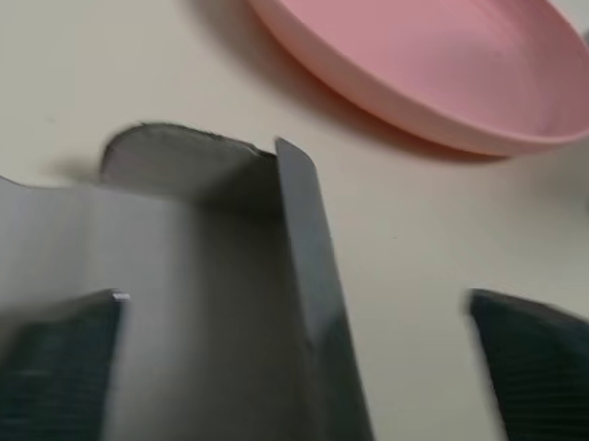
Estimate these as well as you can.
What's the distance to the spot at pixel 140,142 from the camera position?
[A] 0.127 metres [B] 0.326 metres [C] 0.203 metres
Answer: [A]
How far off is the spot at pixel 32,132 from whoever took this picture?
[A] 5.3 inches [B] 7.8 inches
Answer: [A]
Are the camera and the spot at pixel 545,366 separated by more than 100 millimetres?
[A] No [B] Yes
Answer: [A]
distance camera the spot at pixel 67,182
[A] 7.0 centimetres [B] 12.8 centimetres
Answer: [B]
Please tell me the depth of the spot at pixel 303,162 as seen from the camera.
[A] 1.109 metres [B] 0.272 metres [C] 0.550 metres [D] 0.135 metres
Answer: [D]
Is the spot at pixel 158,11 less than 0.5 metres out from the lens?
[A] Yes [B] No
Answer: [A]
